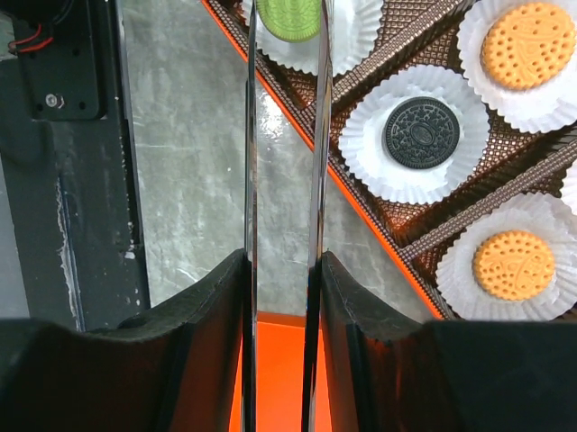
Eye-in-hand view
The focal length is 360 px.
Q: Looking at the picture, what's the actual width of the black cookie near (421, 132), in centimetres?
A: Maybe 4.7 centimetres.
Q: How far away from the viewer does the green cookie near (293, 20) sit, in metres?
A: I'd say 0.190 metres.
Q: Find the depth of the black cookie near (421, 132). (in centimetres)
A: Depth: 23.1 centimetres.
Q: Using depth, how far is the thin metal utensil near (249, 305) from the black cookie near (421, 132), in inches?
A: That's roughly 6.5 inches.
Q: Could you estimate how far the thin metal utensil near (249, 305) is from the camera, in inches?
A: 5.4 inches or so.
